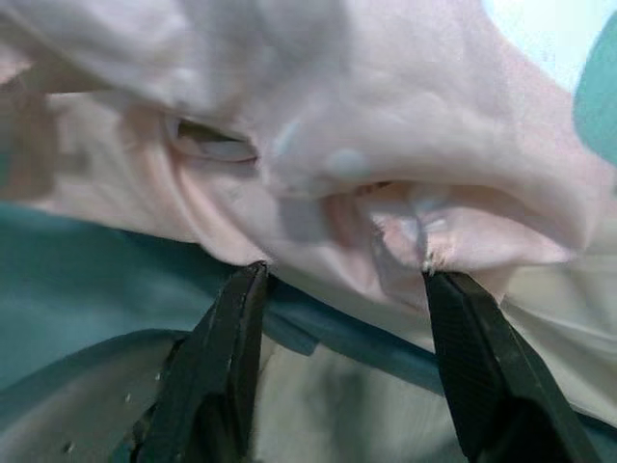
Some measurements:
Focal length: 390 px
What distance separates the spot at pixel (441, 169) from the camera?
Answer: Its depth is about 8.4 centimeters.
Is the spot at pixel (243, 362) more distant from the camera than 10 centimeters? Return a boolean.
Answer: False
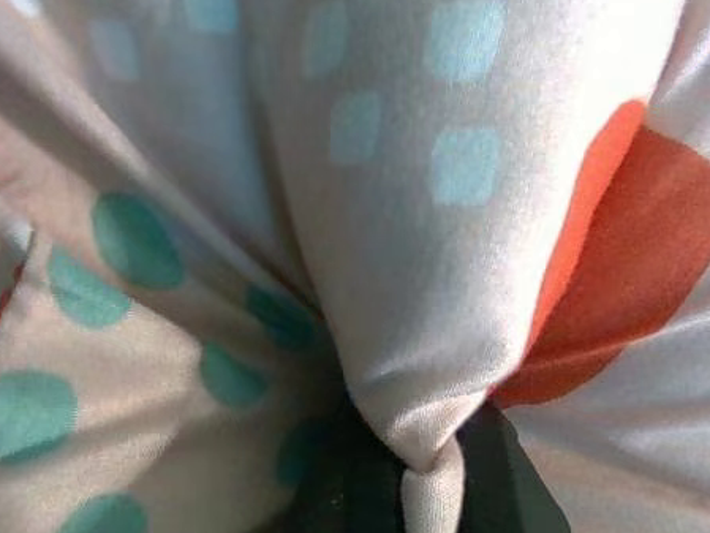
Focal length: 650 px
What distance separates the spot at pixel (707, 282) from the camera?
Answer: Its depth is about 8.3 centimeters.
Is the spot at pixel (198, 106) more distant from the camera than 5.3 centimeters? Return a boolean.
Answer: True
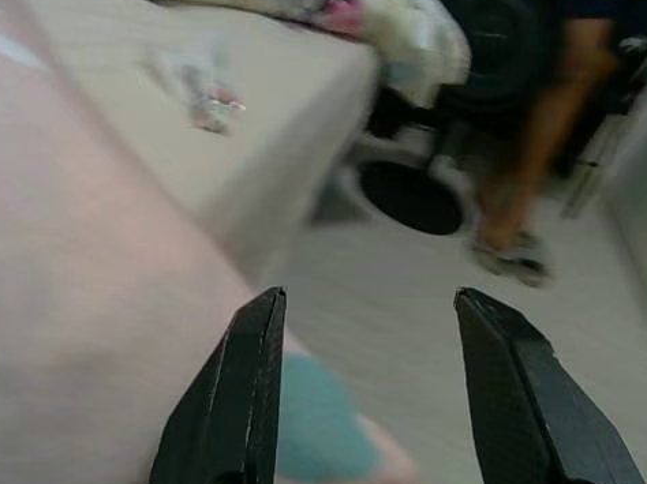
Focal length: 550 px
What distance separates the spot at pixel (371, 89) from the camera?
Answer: Its depth is about 91.8 centimeters.
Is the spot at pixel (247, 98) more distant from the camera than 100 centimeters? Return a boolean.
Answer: False
